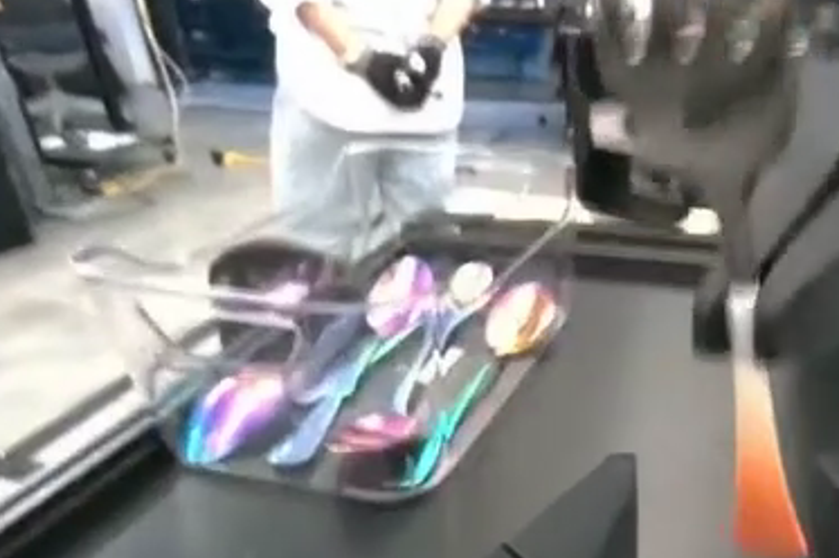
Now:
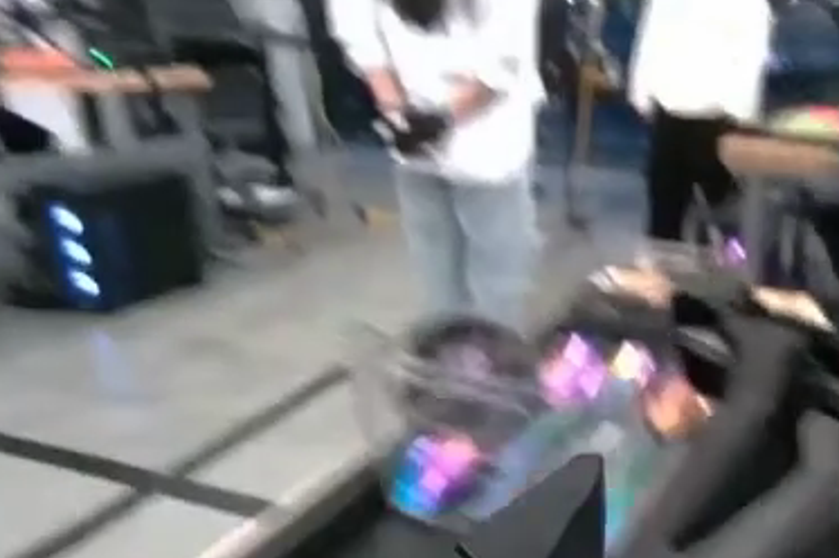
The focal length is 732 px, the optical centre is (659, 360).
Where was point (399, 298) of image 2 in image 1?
hidden
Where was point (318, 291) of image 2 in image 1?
[172, 245]
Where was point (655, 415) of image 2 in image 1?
[496, 334]
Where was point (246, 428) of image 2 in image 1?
[96, 399]
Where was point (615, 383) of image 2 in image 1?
[453, 305]
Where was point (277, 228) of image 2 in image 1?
[117, 178]
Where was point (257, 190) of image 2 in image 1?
[86, 135]
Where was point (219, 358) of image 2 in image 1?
[58, 325]
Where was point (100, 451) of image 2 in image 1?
out of view
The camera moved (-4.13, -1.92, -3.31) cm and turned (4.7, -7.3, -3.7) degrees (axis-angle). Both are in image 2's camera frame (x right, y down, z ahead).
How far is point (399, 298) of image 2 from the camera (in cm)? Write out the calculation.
Match in image 1: hidden, so can't triangulate
Depth by eye ≈ 294.9 cm
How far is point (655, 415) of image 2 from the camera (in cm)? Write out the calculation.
Match in image 1: (496, 334)
Lens distortion: small
Corrected for the turn = (496, 334) rotated by (-4.7, 7.3, 3.7) degrees = (592, 387)
Parallax in x = 592 - 655 = -63 px
Pixels from centre = 592 - 659 = -67 px
Depth = (focal length * move right - pixels from centre * move ahead) / parallax = (732 * (-4.13) - (-67) * (-3.31)) / (-63) = (-3023.16 - 221.77) / (-63) = -3244.93 / (-63) = 51.5 cm
